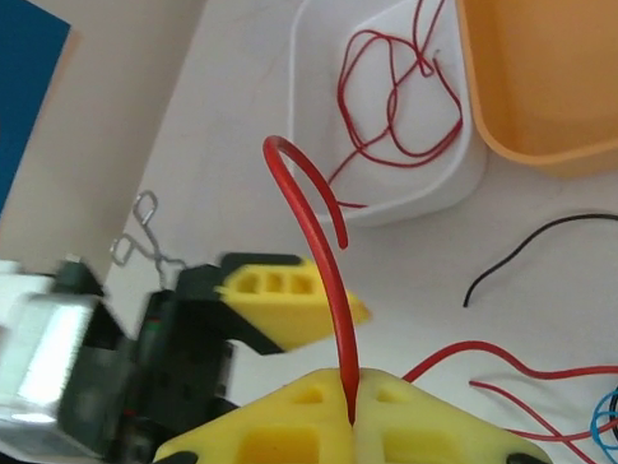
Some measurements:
camera to point [537, 79] distance pls
A rough figure will do. about 37 centimetres
Point [296, 103] — depth? A rough figure will do. about 45 centimetres
Farther one, point [398, 408] or point [7, 258]? point [7, 258]
Depth to point [200, 254], please. A rough figure will do. about 58 centimetres
Is point [60, 200] less than 100 centimetres away from where the picture was taken? Write 1 for yes and 0 for no. 1
